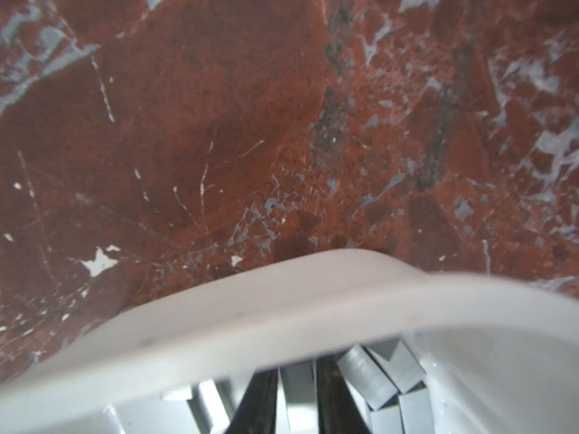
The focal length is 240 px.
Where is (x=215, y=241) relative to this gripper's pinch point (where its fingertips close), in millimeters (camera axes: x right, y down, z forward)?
(-30, -42, 2)

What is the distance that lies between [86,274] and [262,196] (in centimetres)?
7.4

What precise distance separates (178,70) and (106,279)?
0.078 meters

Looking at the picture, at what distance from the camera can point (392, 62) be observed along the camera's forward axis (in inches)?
3.53

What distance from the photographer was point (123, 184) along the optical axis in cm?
9.2

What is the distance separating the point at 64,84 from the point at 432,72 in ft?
0.432

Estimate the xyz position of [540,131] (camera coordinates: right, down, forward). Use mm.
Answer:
(99, -32, 95)

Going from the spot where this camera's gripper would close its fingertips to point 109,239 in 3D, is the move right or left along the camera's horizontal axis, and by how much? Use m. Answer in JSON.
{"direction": "left", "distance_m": 0.069}

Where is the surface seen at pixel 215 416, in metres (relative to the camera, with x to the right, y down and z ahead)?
(-0.032, 0.081, 0.106)

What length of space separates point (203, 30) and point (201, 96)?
2.0 centimetres

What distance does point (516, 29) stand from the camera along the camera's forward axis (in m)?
0.089

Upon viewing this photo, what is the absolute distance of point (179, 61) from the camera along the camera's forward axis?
0.087 meters

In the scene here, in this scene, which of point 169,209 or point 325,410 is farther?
point 169,209

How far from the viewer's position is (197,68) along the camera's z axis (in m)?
0.088

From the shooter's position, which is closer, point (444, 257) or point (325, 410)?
point (325, 410)

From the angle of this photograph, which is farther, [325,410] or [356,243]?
[356,243]

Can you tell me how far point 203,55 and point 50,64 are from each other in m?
0.052

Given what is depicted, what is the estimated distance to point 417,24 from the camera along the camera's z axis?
8.8cm

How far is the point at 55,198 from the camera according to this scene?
0.092 metres

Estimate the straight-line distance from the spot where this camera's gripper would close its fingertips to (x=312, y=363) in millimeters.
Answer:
9

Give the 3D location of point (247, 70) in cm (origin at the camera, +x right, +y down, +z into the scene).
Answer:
(-1.5, -4.9, 8.8)

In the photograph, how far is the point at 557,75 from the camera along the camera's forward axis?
92 millimetres

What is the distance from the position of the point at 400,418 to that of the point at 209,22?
0.530 feet

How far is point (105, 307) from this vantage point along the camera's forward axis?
9.8 centimetres
